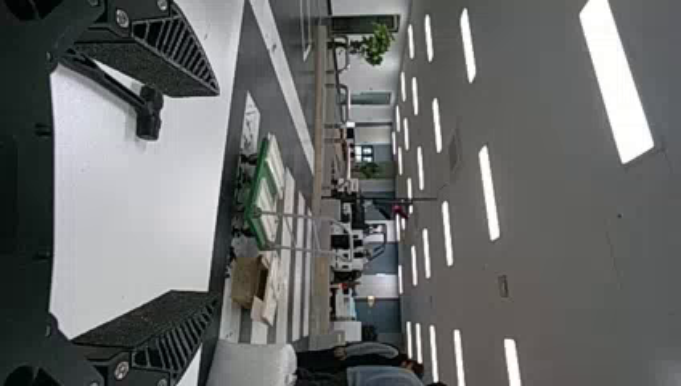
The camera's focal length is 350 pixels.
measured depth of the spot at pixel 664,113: 193.9 centimeters.
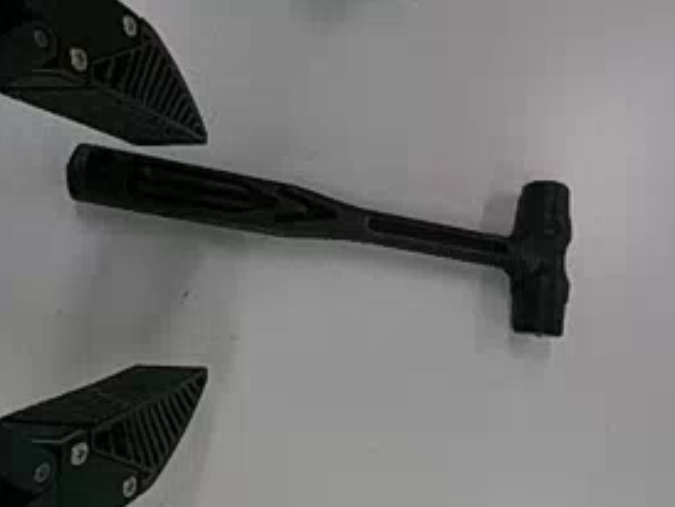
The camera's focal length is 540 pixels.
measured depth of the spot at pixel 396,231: 21.9 centimeters.
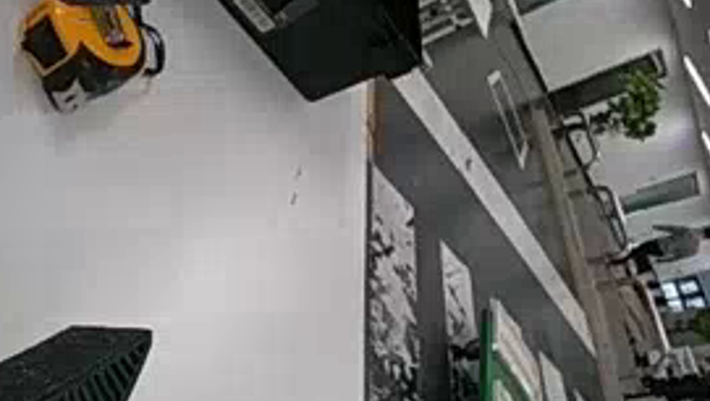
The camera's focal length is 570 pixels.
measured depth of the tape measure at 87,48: 35.5 centimeters.
